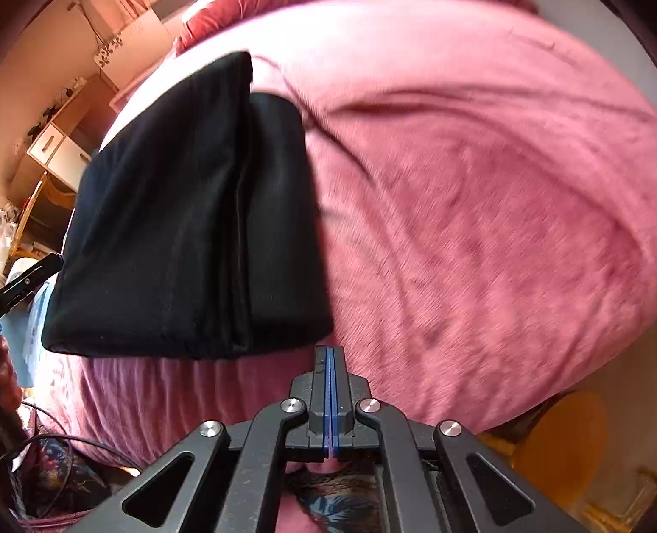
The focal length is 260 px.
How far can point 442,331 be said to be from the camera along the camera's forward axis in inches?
4.81

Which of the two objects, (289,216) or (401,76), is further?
(401,76)

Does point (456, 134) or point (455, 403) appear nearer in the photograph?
point (455, 403)

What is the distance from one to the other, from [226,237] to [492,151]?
0.608 ft

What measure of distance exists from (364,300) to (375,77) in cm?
21.0

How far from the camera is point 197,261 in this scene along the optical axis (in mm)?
109

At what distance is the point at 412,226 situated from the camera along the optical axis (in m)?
0.145

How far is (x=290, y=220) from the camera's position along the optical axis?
13.4 centimetres

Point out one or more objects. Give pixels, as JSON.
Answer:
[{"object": "folded pants", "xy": [193, 213]}]

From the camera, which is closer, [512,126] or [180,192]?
[180,192]

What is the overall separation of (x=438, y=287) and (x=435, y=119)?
0.141 m

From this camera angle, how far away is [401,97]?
0.609 ft

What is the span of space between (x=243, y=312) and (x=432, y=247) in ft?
0.342

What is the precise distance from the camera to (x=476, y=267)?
129 mm

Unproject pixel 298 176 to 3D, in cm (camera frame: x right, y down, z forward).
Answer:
(-1.8, -5.5, 15.1)

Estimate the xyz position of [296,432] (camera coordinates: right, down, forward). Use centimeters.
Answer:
(-1.0, 5.1, 6.9)

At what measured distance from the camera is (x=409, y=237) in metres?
0.143

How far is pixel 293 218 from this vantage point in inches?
5.31
